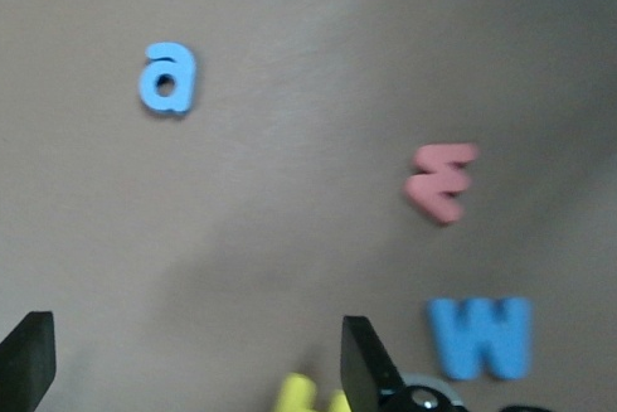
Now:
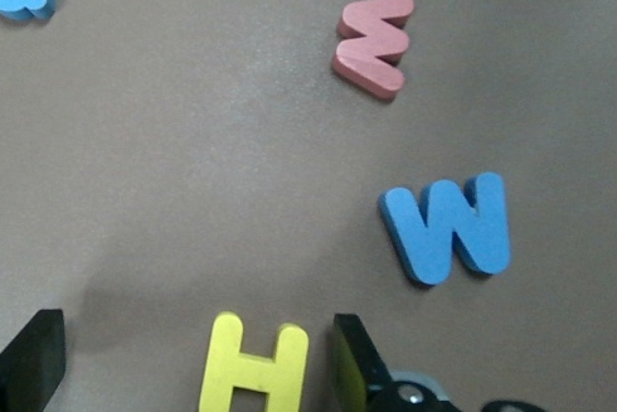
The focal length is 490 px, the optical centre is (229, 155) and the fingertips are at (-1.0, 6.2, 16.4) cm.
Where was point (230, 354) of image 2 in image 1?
[295, 407]
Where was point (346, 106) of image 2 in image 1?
[409, 225]
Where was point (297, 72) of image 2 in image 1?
[372, 191]
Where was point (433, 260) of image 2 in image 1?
[464, 360]
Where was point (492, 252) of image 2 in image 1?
[514, 361]
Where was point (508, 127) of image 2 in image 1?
[538, 262]
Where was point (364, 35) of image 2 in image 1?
[432, 173]
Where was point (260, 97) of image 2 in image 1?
[340, 206]
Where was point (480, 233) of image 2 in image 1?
[505, 344]
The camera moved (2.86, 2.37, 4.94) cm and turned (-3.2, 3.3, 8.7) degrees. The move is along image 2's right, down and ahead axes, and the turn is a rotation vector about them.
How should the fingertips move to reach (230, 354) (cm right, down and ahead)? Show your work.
Match in image 1: (295, 407)
Lens distortion: small
With the camera's turn undone = (295, 407) rotated by (3.2, -3.3, -8.7) degrees = (299, 361)
Parallax in x = 299 - 230 = 69 px
Pixels from centre = 299 - 229 = 70 px
Depth = (focal length * move right - pixels from centre * move ahead) / parallax = (490 * 2.86 - 70 * 4.94) / 69 = (1401.4 - 345.8) / 69 = 1055.6 / 69 = 15.3 cm
Right of the camera = (x - centre x) * depth / focal length = (230 - 229) * 15.3 / 490 = 0.0 cm
Down from the camera = (y - centre y) * depth / focal length = (354 - 155) * 15.3 / 490 = 6.2 cm
Offset = (right, down, depth) - fingertips = (0.0, 6.2, 15.3) - (-1.0, 6.2, 16.4) = (1.0, 0.0, -1.1) cm
Between the fingers? yes
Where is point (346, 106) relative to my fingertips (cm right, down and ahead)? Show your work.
Match in image 1: (409, 225)
Lens distortion: small
With the camera's turn undone = (409, 225) rotated by (3.2, -3.3, -8.7) degrees = (383, 171)
Parallax in y = 171 - 106 = 65 px
Pixels from centre = 171 - 155 = 16 px
Depth = (focal length * move down - pixels from centre * move ahead) / parallax = (490 * 2.37 - 16 * 4.94) / 65 = (1161.3 - 79.04) / 65 = 1082.26 / 65 = 16.7 cm
Right of the camera = (x - centre x) * depth / focal length = (346 - 229) * 16.7 / 490 = 4.0 cm
Down from the camera = (y - centre y) * depth / focal length = (106 - 155) * 16.7 / 490 = -1.7 cm
Offset = (right, down, depth) - fingertips = (4.0, -1.7, 16.7) - (-1.0, 6.2, 16.4) = (5.0, -7.9, 0.3) cm
Between the fingers? no
